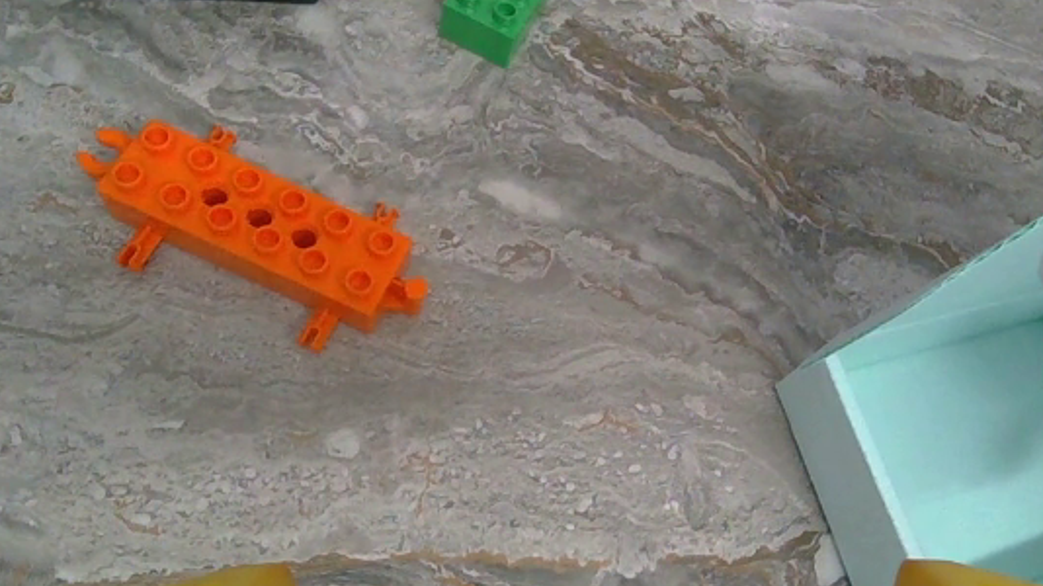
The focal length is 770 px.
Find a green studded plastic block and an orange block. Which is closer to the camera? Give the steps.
Green studded plastic block: at (497, 0), depth: about 31.0 cm
Orange block: at (184, 190), depth: about 24.6 cm
Compare the depths: 24.6 < 31.0
Closer to the camera: orange block
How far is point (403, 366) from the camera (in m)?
0.265
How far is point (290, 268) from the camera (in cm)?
24.9
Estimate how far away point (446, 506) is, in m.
0.252
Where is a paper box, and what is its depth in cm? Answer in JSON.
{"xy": [938, 444], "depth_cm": 30.6}
